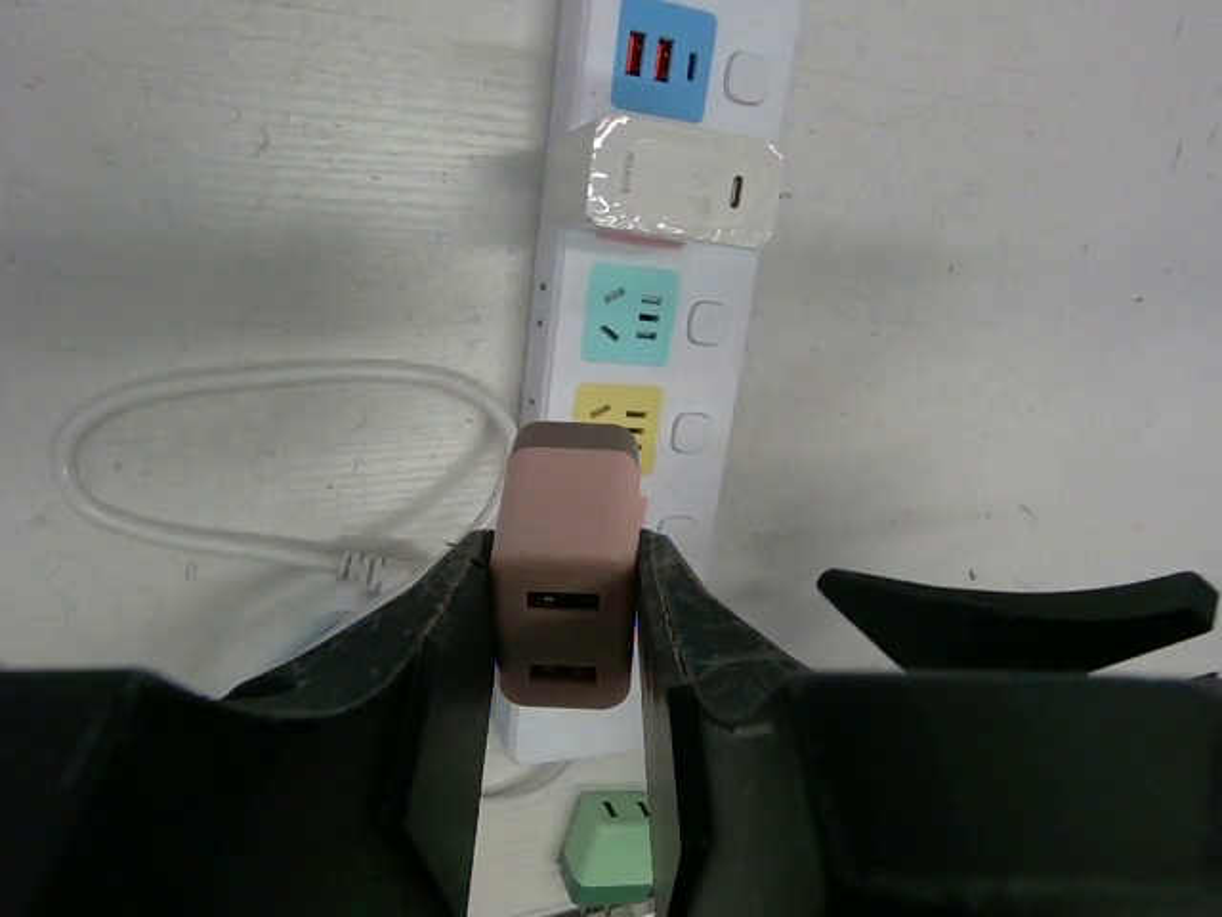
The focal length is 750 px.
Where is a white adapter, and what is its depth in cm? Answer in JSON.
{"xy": [642, 176], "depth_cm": 19.7}
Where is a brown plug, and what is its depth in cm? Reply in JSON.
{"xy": [569, 505], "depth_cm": 13.5}
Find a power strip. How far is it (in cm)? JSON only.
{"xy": [707, 65], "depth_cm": 24.8}
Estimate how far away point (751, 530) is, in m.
0.35
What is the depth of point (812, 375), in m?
0.34
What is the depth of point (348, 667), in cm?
8.1
